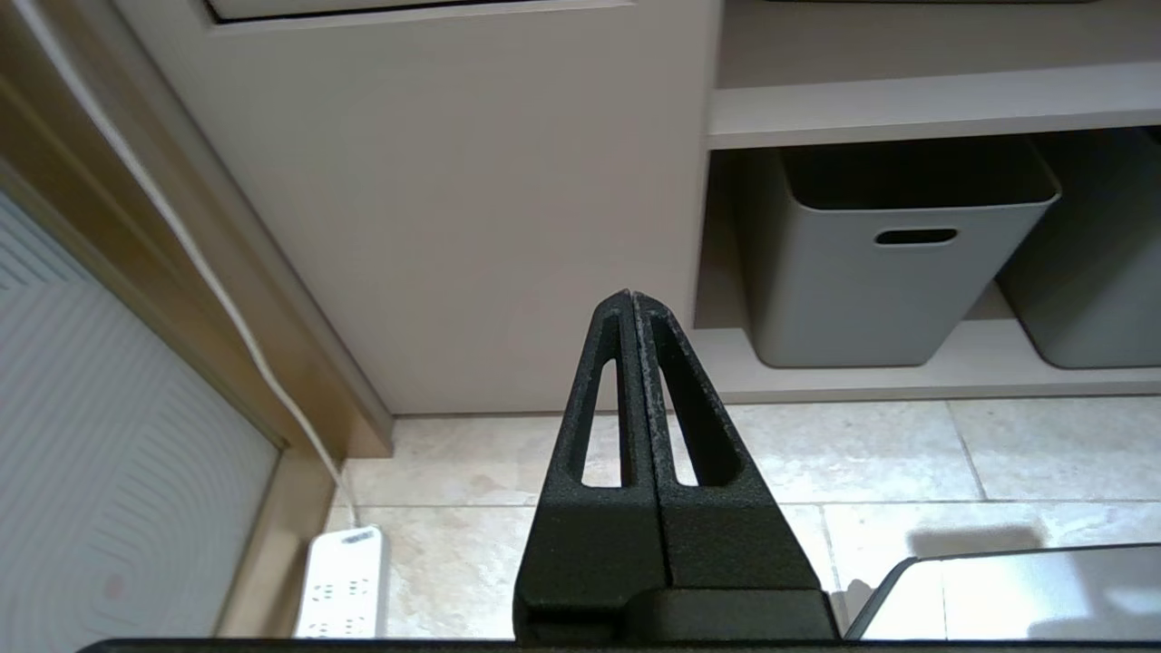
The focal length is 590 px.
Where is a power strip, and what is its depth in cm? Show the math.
Location: (345, 588)
Edges: (305, 581), (386, 583)
Apparent size = sqrt((386 - 305)**2 + (583 - 581)**2) = 81 px
Physical size ~ 10.6 cm
Distance from the camera = focal length * physical size / apparent size = 590 * 10.6 / 81 = 77.2 cm
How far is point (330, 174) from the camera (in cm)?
52.3
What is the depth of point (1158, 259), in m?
0.62
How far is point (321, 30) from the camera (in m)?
0.42
